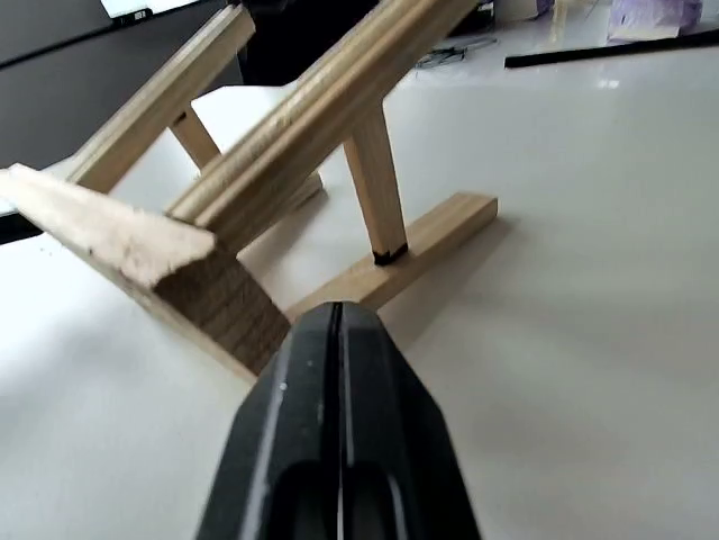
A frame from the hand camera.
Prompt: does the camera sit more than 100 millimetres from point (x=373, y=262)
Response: Yes

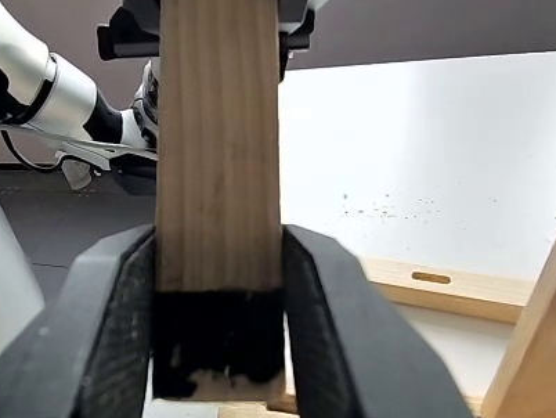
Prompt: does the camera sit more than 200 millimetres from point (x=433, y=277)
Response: Yes

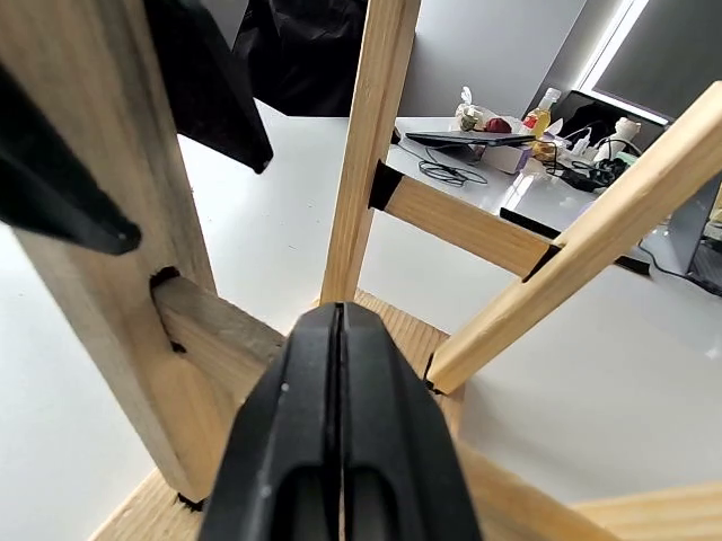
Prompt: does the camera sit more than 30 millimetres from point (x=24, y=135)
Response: Yes

